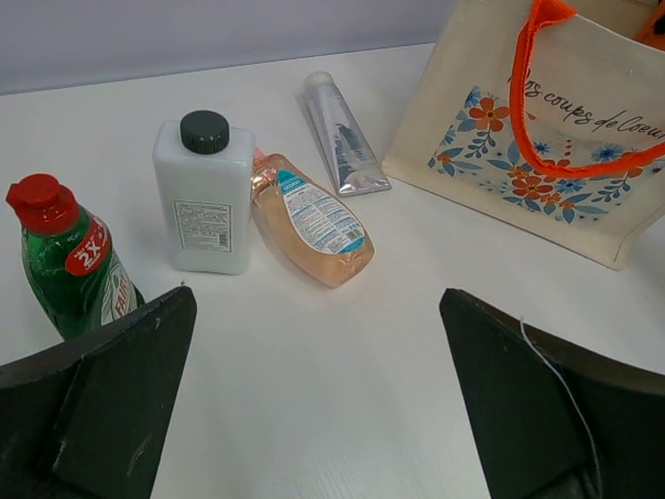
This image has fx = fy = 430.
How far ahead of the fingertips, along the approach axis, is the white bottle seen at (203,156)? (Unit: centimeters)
~17.1 cm
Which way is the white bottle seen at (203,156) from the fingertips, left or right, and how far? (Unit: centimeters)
8.9 cm to the left
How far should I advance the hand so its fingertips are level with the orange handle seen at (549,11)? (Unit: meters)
~0.309 m
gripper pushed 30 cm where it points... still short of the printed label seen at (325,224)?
nope
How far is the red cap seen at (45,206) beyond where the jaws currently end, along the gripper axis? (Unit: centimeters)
~8.1 cm
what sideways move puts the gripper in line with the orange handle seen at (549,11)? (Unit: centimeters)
19.3 cm to the right
